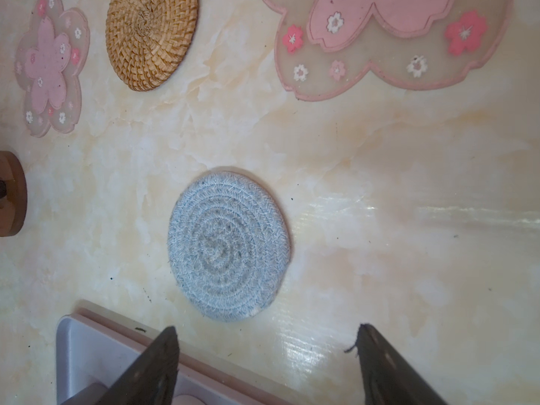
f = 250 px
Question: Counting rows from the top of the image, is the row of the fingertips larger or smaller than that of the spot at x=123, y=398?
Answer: Smaller.

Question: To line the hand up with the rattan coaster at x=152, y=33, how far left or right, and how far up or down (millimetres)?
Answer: 93 mm to the left and 108 mm up.

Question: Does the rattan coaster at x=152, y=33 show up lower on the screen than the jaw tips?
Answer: No.

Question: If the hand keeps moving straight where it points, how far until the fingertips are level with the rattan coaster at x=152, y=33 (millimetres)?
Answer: About 185 mm.

